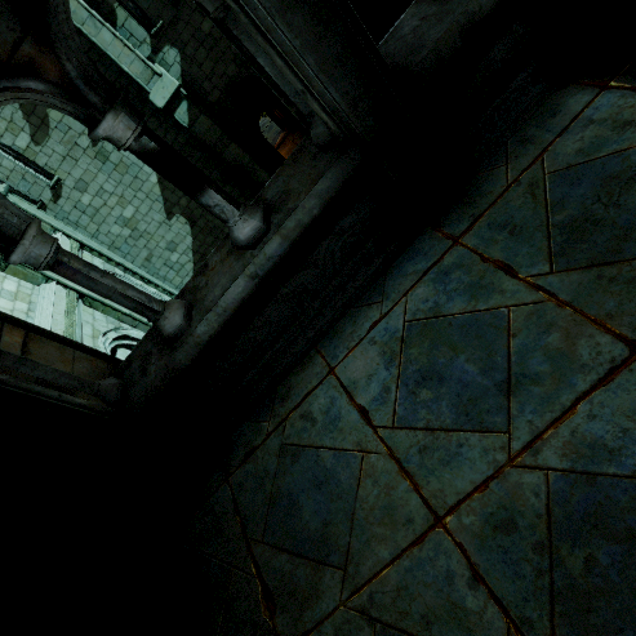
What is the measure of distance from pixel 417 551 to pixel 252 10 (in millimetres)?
3099

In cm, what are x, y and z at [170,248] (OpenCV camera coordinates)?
(-518, -243, 1415)

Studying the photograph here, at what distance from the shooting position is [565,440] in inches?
86.7

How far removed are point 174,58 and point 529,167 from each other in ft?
39.1

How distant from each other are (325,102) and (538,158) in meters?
1.58

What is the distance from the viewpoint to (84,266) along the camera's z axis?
8.93ft

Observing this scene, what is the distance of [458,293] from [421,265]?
0.44 metres

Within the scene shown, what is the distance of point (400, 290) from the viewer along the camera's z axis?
3311 mm

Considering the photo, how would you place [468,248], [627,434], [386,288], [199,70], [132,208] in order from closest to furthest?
[627,434], [468,248], [386,288], [199,70], [132,208]

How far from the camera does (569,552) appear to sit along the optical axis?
6.53 ft

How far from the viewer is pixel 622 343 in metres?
2.25

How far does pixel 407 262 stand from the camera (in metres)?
3.40

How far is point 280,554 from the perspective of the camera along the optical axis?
9.56ft

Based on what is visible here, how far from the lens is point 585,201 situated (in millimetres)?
2718

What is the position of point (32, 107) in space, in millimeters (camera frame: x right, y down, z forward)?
(-7708, -5667, 10706)

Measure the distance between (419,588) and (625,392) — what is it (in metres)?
1.47

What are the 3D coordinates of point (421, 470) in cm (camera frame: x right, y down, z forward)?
(63, 94, 258)

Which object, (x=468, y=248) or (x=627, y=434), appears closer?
(x=627, y=434)

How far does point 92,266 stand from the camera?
277 centimetres

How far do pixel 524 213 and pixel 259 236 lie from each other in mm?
1832

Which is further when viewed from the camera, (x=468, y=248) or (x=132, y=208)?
(x=132, y=208)

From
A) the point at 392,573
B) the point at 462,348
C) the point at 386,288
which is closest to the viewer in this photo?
the point at 392,573

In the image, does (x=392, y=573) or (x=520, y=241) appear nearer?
(x=392, y=573)
